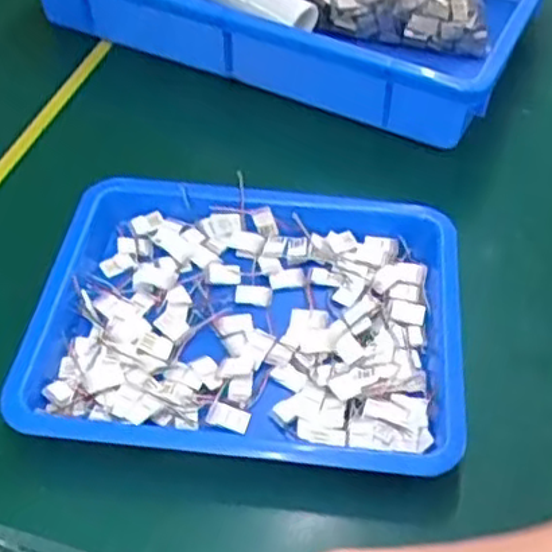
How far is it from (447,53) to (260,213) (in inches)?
9.29

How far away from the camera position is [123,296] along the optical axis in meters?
0.441

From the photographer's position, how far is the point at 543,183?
50.8 cm

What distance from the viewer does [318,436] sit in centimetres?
37.9

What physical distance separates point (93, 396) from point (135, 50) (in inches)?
12.45

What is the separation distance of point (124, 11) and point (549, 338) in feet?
1.218

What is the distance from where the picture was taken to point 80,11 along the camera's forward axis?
0.601 metres

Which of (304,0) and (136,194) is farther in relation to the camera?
(304,0)

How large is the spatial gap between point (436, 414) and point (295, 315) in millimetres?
96

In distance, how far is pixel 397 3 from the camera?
1.939 ft

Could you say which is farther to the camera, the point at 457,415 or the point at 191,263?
the point at 191,263

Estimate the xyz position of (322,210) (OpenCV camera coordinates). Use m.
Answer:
(0.027, -0.038, 0.463)

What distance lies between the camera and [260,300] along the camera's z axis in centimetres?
44.3

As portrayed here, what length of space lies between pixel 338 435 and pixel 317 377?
0.036 meters

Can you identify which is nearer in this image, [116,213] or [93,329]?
[93,329]

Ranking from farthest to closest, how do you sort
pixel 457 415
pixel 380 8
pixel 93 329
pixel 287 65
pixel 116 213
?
pixel 380 8 > pixel 287 65 > pixel 116 213 > pixel 93 329 > pixel 457 415

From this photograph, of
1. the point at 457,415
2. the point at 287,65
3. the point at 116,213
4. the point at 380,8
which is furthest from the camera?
the point at 380,8

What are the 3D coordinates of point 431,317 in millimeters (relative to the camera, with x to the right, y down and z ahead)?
(84, 22, 425)

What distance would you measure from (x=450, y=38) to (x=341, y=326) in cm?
29.0

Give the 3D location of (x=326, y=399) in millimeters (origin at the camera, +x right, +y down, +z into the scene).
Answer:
(25, 61, 392)

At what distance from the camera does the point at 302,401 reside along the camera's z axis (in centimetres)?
39.2

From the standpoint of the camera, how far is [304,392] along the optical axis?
396mm

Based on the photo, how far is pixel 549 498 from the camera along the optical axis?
0.374 meters
